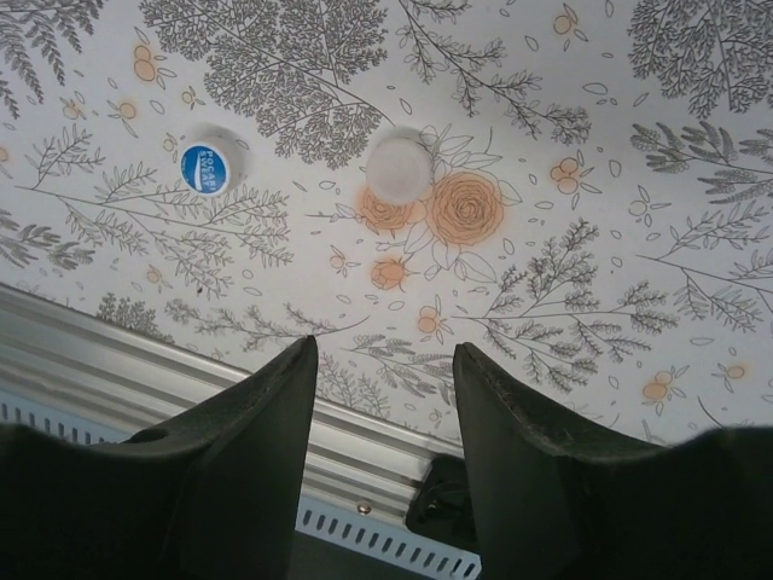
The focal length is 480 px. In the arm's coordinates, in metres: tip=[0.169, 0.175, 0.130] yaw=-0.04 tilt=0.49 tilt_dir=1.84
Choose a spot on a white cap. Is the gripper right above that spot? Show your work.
White cap: at (399, 169)
Where the gripper would land: (421, 237)
Gap right in the image: about -0.011 m
Gap up in the image: about 0.037 m
Image right, in the arm's axes = (cos(yaw), sin(yaw)) = (cos(-0.04), sin(-0.04)) = (0.999, -0.040)
Image up, in the arm's axes = (-sin(yaw), cos(yaw)) = (0.040, 0.999)
Move = gap right * image right + gap up * image up = -0.011 * (0.999, -0.040) + 0.037 * (0.040, 0.999) = (-0.010, 0.037) m
Target = tip + move = (0.169, 0.175) + (-0.010, 0.037) = (0.159, 0.212) m
Length of the move = sqrt((-0.010)^2 + 0.037^2) = 0.038 m
Lined up (within 0.02 m)? 0.038 >= 0.02, so no
